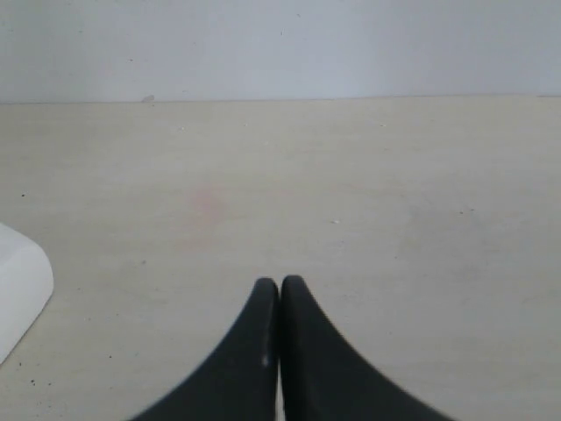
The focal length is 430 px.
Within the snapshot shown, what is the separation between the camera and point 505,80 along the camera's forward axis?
63.7 cm

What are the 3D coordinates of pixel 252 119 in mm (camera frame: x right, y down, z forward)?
(-39, -105, 620)

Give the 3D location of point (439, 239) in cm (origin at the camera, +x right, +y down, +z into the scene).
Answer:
(14.7, 4.3, 39.9)

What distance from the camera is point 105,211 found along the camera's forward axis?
0.453m

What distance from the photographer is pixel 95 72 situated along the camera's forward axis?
2.186ft

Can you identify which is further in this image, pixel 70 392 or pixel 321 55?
pixel 321 55

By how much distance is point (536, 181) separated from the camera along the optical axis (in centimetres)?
47.0

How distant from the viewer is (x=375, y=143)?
0.550 metres

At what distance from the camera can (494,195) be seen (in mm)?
453

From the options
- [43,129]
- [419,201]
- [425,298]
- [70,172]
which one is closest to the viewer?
[425,298]

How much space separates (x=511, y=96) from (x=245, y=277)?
20.33 inches

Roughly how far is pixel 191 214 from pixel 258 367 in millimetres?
380

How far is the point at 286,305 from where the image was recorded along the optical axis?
98 mm

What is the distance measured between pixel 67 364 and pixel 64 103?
50.4 centimetres

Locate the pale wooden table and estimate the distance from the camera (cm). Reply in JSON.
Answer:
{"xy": [351, 175], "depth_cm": 49.2}

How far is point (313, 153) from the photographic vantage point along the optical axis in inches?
21.07

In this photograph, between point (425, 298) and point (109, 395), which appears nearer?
point (109, 395)

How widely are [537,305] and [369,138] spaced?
0.289 meters
